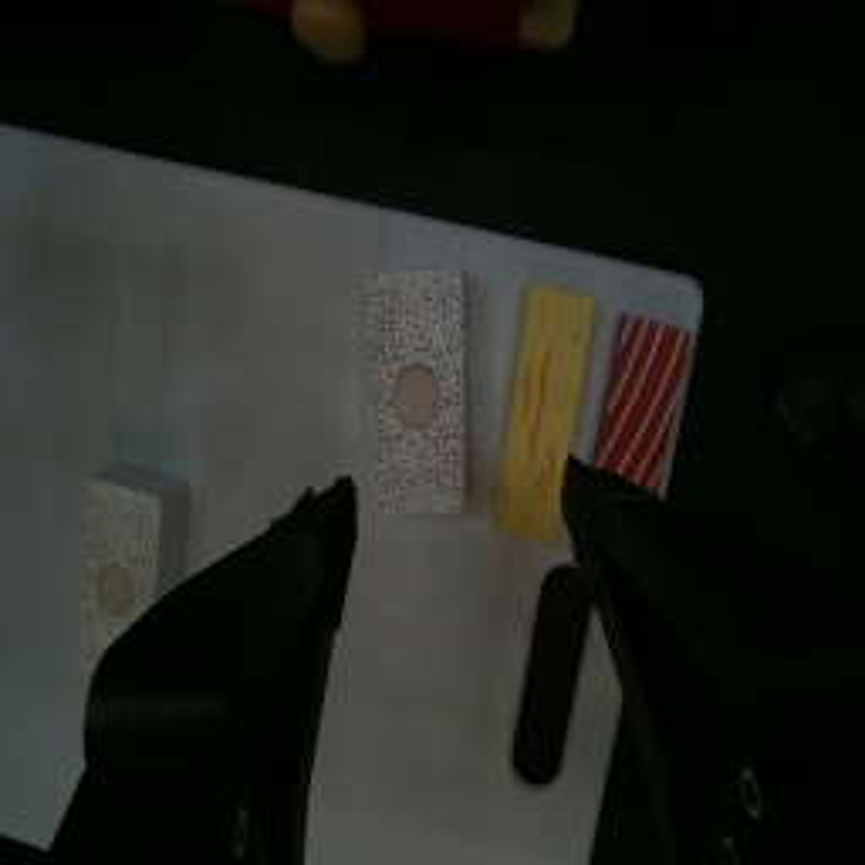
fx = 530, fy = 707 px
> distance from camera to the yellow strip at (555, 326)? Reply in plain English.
It's about 20.0 centimetres away.
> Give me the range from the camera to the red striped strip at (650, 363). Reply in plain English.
The red striped strip at (650, 363) sits about 19.8 centimetres away.
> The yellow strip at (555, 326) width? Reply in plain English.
Looks like 2.3 centimetres.
